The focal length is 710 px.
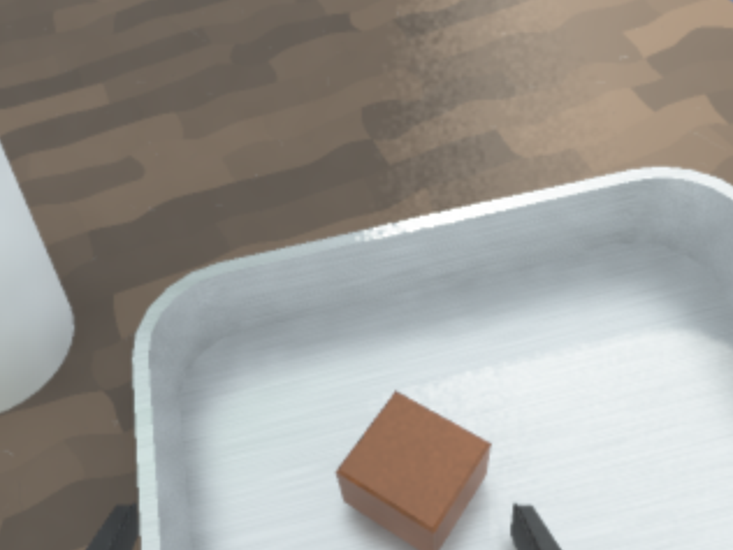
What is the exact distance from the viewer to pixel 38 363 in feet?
0.747

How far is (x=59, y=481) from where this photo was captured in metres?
0.213

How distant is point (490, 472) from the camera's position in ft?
0.662

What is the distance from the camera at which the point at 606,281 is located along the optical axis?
0.242 metres

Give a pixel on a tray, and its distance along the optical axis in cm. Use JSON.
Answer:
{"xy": [599, 418], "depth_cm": 21.0}

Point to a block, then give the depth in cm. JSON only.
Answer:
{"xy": [414, 472], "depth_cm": 17.9}

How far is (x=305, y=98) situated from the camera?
32.1 centimetres

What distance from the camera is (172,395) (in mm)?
217

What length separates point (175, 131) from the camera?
314mm
